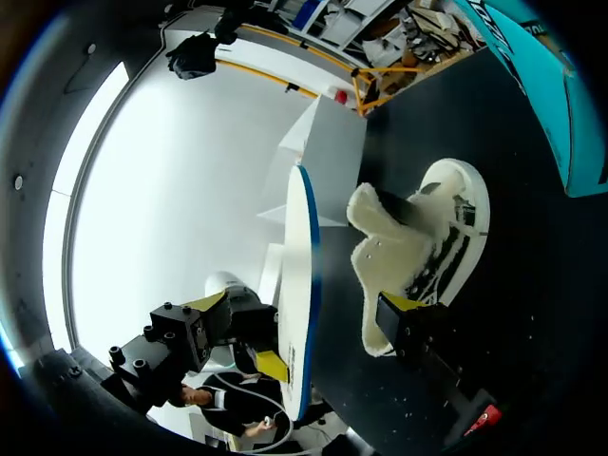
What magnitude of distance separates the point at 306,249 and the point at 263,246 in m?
1.49

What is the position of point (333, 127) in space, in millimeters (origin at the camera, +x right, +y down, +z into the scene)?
(65, -224, 417)

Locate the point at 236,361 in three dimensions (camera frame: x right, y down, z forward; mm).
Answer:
(-99, 193, 226)

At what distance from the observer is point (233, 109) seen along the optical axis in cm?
148.7

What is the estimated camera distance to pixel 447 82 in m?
0.22

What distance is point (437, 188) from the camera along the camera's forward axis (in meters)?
0.17

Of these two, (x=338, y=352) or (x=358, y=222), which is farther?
(x=338, y=352)

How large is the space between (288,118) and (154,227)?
1.50m

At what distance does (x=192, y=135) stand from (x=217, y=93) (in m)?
0.49

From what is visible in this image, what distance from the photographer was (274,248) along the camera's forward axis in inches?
57.83

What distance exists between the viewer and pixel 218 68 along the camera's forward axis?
4.636 ft

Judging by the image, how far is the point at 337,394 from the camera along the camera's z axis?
276mm

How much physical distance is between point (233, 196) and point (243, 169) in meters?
0.24

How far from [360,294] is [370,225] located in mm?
181

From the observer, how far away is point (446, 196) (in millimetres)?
154

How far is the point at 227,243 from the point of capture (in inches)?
57.57

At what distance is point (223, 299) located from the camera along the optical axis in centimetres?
10.5

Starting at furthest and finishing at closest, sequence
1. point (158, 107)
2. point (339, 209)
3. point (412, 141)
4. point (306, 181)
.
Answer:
point (158, 107) > point (339, 209) > point (412, 141) > point (306, 181)

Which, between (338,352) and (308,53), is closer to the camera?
(338,352)

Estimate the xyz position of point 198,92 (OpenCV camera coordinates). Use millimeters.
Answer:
(-988, -1227, 1348)

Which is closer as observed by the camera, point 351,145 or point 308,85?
point 351,145

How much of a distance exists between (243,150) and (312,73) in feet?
3.76

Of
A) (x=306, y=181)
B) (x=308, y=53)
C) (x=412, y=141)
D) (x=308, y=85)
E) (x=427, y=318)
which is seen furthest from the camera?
(x=308, y=85)
